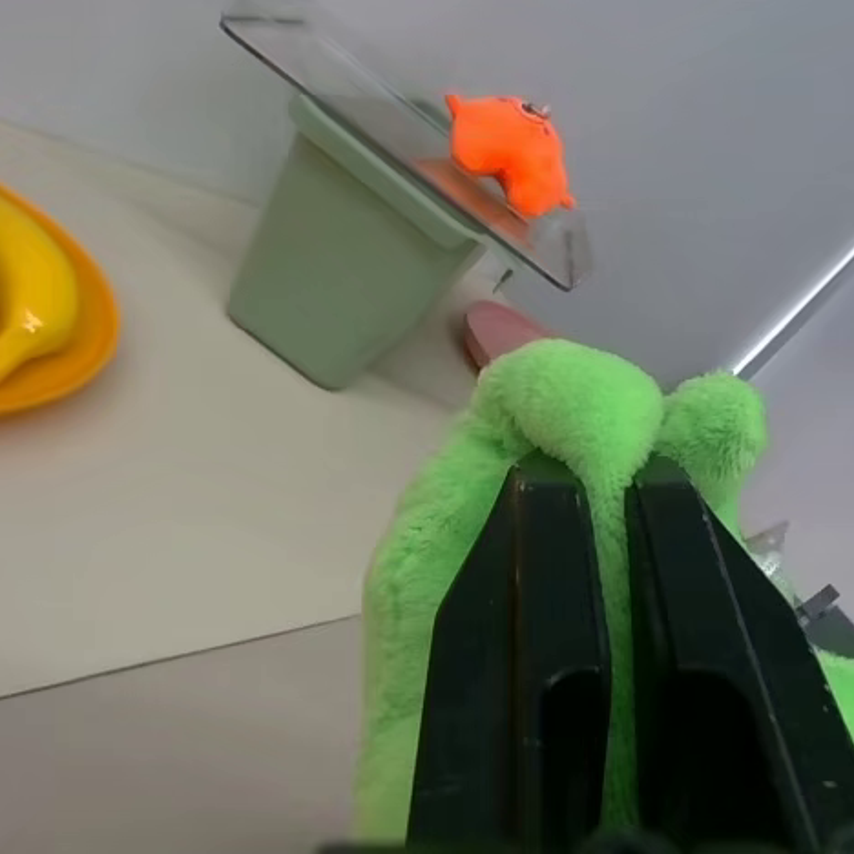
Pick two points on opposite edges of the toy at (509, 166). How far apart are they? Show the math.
Real size ≈ 8.8 cm
Edges: (495, 98), (520, 214)
Size in pixels = sqrt((520 - 495)^2 + (214 - 98)^2) = 119 px
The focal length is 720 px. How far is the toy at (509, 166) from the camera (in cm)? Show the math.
Depth = focal length * real size / size in pixels = 720 * 8.8 / 119 = 53.2 cm
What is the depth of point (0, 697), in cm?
22.9
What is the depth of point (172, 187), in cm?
55.0
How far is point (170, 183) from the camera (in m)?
0.55
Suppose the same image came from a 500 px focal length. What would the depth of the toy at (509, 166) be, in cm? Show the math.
Depth = focal length * real size / size in pixels = 500 * 8.8 / 119 = 37.0 cm
